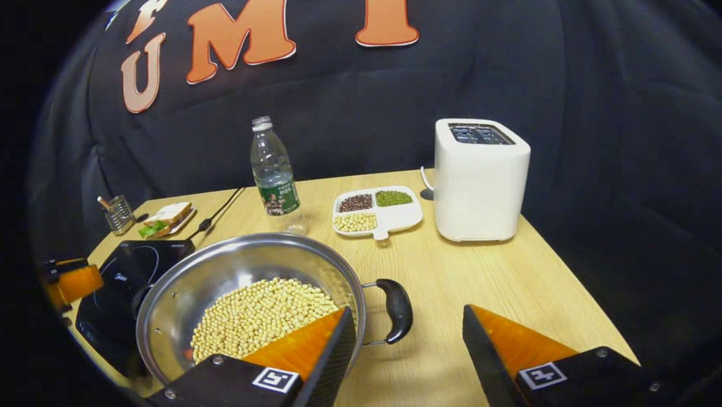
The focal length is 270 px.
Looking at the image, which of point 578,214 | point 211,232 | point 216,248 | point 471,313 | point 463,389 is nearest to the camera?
point 471,313

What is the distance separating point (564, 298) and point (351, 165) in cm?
59.7

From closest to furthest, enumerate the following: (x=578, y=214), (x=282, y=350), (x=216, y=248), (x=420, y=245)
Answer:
(x=282, y=350), (x=216, y=248), (x=420, y=245), (x=578, y=214)

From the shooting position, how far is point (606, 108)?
15.19 inches

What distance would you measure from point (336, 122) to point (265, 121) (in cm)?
32.1

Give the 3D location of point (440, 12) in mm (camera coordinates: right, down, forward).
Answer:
(175, -560, 467)

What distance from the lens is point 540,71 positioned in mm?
502

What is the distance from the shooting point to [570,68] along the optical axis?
1.490 ft

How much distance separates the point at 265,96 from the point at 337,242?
0.485 m

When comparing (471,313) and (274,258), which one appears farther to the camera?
(274,258)

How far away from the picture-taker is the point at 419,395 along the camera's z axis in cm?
16.3

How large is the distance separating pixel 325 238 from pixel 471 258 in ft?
0.743

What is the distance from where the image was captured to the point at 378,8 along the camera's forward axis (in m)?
0.470

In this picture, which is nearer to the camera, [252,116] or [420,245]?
[420,245]

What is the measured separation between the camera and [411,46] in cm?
52.6

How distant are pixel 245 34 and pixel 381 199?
2.017ft

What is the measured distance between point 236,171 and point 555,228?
100.0cm

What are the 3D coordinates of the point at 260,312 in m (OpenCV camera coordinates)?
(-0.120, 0.139, 0.254)

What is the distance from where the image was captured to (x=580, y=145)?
0.503m

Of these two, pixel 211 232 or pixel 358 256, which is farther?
pixel 211 232

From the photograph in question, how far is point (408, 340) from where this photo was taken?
225 millimetres

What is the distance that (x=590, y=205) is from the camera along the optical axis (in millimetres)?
503

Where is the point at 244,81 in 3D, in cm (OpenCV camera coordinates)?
(-32.7, -35.8, 57.0)
